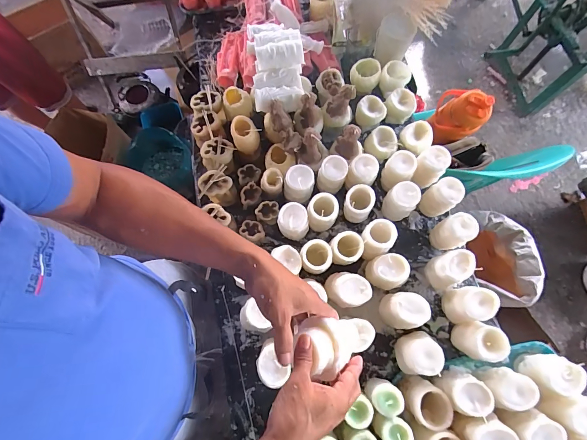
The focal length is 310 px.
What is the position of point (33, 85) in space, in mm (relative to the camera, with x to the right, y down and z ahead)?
(-877, -453, 1050)

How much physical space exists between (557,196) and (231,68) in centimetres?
157.4

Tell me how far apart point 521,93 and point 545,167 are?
4.081 feet

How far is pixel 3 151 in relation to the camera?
248 mm

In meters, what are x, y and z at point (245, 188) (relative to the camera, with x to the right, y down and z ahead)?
(-0.106, -0.070, 0.688)

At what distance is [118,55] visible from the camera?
1.375 m

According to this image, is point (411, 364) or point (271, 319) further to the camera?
point (411, 364)

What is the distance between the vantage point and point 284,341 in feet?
1.222

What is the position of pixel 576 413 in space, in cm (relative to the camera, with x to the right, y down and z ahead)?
(47.7, 32.6, 52.4)

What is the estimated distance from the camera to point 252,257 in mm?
384

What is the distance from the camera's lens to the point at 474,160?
1045 mm

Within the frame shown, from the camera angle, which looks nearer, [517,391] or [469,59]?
[517,391]

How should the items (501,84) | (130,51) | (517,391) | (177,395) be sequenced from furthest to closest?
(501,84) > (130,51) > (517,391) > (177,395)

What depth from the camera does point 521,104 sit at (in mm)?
1625

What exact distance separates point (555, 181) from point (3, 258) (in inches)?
76.95

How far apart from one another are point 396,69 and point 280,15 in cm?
32.2

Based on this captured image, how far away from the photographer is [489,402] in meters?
0.530

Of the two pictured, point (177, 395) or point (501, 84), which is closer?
point (177, 395)

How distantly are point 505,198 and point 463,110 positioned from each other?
0.794 meters

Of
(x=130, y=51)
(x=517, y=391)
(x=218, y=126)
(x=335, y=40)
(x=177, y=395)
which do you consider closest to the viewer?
(x=177, y=395)

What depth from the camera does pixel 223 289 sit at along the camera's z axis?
68.0 centimetres

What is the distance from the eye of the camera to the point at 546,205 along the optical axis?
1449mm

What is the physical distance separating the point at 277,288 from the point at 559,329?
148.2 cm
